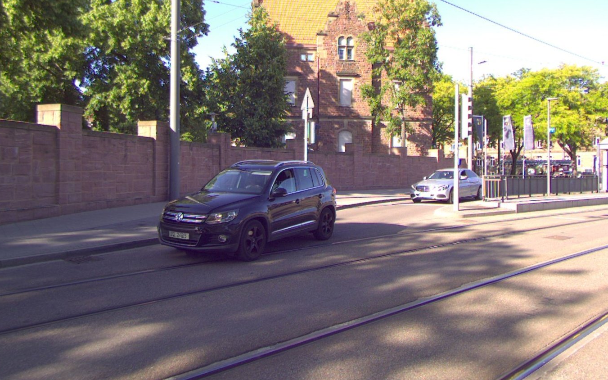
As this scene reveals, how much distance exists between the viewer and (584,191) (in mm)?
22877

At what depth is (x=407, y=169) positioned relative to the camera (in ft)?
101

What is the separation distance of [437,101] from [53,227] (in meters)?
58.2

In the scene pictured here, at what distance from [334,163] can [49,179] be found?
1667 centimetres

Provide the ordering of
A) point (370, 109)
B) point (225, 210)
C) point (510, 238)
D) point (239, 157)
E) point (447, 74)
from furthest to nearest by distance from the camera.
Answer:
point (447, 74) > point (370, 109) > point (239, 157) > point (510, 238) > point (225, 210)

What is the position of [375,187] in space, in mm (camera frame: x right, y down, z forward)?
(4101, -134, 26066)

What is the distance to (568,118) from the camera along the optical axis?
46426 millimetres

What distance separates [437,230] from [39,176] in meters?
9.63

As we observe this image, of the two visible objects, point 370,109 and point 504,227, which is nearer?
point 504,227

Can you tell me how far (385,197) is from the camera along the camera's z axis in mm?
20511

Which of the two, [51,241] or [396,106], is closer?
[51,241]

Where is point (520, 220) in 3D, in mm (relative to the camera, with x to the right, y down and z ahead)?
(6130, 800, 13147)

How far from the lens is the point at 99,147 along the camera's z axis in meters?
12.3

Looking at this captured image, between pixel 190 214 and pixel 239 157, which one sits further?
pixel 239 157

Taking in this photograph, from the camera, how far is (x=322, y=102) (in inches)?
1647

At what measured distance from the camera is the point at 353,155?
26.3m

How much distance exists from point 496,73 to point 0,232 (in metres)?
63.1

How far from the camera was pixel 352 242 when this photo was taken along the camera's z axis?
356 inches

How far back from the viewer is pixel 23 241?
7589 millimetres

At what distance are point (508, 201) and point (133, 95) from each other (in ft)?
78.7

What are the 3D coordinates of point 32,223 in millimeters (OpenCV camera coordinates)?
(-5834, 701, 9188)

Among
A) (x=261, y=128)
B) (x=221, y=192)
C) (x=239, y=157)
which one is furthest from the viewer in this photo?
(x=261, y=128)

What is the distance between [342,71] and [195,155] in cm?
2743
